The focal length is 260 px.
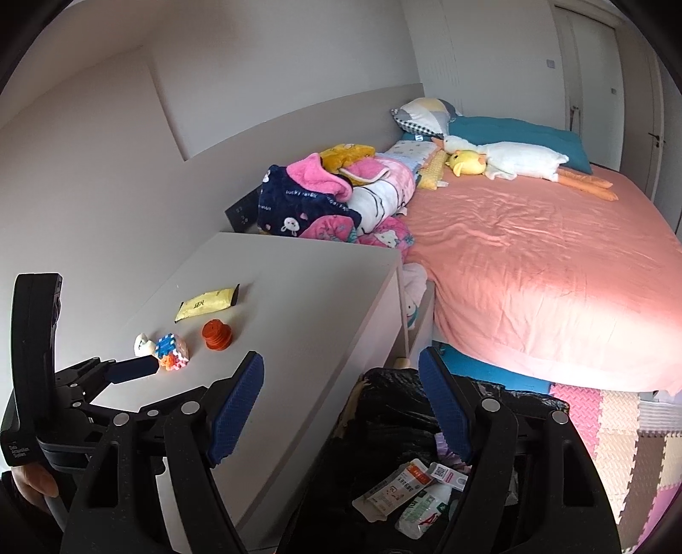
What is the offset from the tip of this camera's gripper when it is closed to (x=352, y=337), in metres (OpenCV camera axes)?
(0.012, 0.024, 0.178)

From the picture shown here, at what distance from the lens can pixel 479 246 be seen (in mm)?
772

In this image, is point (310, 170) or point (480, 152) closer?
point (310, 170)

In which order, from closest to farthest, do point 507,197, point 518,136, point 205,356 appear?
point 205,356 < point 507,197 < point 518,136

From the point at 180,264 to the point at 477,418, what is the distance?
2.179 ft

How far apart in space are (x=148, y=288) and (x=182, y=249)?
13.2 cm

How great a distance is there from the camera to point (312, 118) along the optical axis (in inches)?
33.17

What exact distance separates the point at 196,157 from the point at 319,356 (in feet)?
1.856

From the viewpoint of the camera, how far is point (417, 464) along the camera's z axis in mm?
378

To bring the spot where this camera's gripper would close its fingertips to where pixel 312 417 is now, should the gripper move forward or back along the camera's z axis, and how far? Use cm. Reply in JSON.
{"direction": "forward", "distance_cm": 12.3}

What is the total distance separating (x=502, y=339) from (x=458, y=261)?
0.309 m

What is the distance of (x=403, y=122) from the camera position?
1446mm

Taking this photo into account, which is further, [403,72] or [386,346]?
[403,72]

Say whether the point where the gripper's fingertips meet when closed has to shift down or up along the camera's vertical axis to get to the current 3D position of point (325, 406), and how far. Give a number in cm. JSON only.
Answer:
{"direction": "down", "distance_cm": 9.9}

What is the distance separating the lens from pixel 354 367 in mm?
328

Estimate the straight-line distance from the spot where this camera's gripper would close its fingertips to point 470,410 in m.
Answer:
0.071

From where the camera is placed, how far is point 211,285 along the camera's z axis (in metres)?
0.457

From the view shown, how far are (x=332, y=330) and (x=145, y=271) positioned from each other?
0.471 meters

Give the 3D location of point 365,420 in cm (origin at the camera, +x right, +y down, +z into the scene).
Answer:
(3.8, 21.8, 38.6)

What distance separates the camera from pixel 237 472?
207 millimetres

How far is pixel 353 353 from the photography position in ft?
1.024

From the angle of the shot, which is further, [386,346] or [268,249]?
[268,249]

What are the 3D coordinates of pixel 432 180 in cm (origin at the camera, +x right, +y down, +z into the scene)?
(43.6, -51.1, 112.7)

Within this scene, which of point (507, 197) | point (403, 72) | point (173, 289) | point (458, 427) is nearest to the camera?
point (458, 427)

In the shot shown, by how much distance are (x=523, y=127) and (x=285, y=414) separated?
196.2cm

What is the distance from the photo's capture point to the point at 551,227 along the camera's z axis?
752mm

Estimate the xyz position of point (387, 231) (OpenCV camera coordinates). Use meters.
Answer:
(0.136, -0.163, 0.755)
